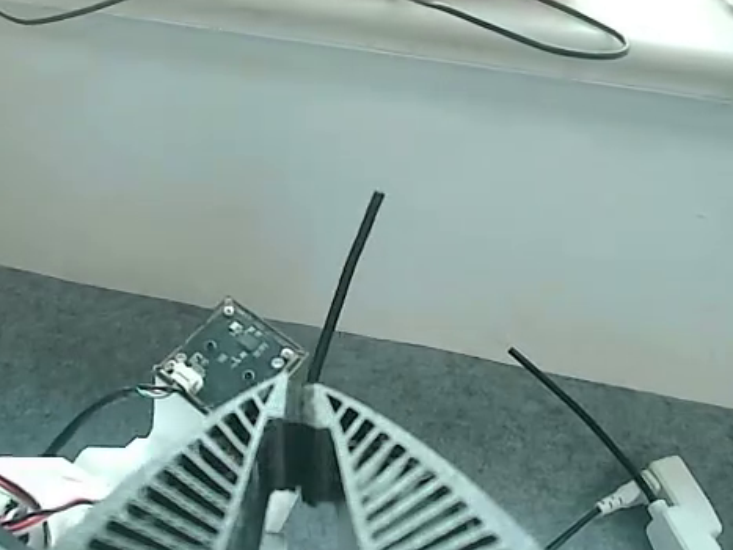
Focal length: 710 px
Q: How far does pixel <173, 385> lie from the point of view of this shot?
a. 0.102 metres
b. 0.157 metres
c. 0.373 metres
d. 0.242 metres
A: d
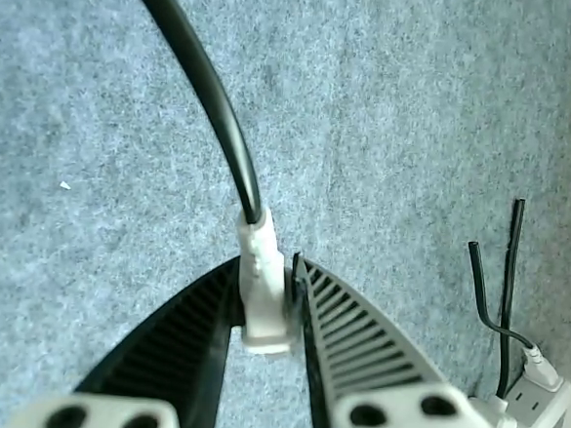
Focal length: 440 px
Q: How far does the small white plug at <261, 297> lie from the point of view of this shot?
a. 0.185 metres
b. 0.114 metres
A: b
